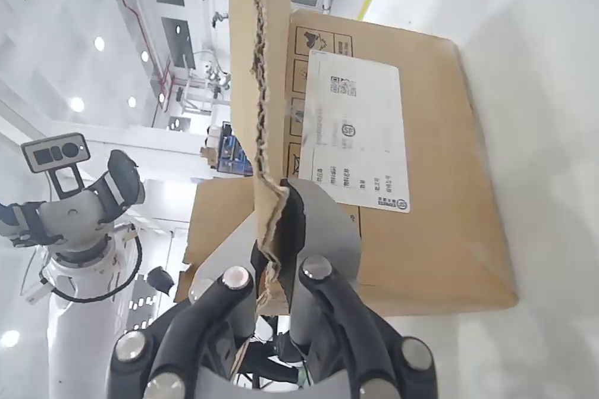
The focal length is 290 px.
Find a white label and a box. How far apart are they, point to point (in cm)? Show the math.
White label: at (354, 147), depth ≈ 18.9 cm
Box: at (439, 258), depth ≈ 16.8 cm
Gap in the image plane ≈ 8.5 cm
Depth gap = 18.9 − 16.8 = 2.1 cm
Distance = √(gap in the image plane² + depth gap²) = √(8.5² + 2.1²) = 8.8 cm
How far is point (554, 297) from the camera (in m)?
0.14
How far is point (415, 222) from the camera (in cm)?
17.6
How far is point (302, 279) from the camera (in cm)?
8.3
